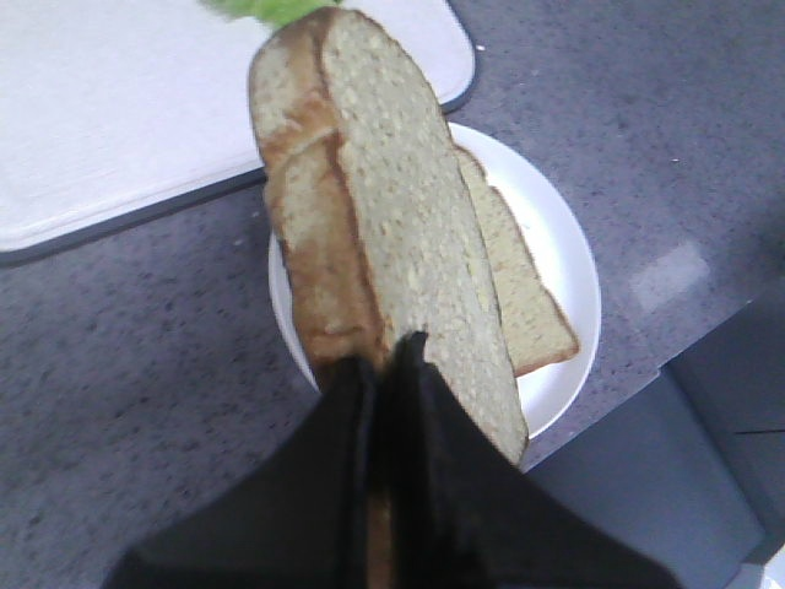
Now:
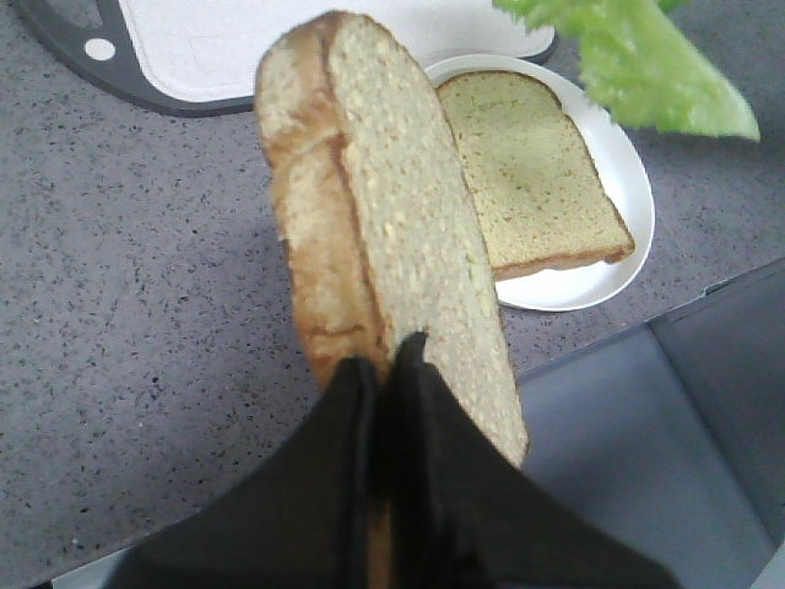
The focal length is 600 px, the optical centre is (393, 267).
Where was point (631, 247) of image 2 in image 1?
[575, 349]
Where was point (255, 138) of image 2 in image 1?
[107, 284]
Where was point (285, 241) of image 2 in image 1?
moved
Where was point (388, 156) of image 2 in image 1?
moved
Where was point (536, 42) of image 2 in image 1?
[454, 82]
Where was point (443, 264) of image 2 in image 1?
moved
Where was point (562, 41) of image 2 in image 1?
[486, 69]
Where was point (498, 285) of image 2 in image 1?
hidden
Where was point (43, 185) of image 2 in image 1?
out of view
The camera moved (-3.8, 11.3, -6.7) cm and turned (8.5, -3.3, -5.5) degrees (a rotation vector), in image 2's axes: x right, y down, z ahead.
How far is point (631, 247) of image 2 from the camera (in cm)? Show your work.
In image 1: (575, 349)
Lens distortion: small
Corrected for the turn = (575, 349) rotated by (-8.5, 3.3, 5.5) degrees = (607, 465)
Shift in y = 465 − 247 = 218 px
Pixels from centre = 465 − 267 = 198 px
Depth = (focal length × move down − pixels from centre × move ahead) ÷ shift = (600 × 11.3 − 198 × (-6.7)) ÷ 218 = (6780 − (-1326.6)) ÷ 218 = 8106.6 ÷ 218 = 37.2 cm
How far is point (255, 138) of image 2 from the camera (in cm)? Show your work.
In image 1: (107, 284)
Lens distortion: small
Corrected for the turn = (107, 284) rotated by (-8.5, 3.3, 5.5) degrees = (141, 347)
Shift in y = 347 − 138 = 209 px
Pixels from centre = 347 − 267 = 80 px
Depth = (focal length × move down − pixels from centre × move ahead) ÷ shift = (600 × 11.3 − 80 × (-6.7)) ÷ 209 = (6780 − (-536)) ÷ 209 = 7316 ÷ 209 = 35.0 cm
